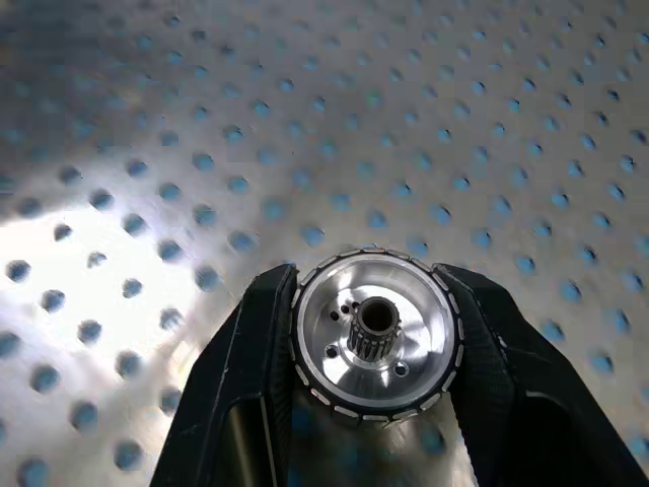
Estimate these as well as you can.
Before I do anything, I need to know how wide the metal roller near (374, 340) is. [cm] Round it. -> About 3 cm
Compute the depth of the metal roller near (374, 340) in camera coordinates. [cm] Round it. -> About 8 cm
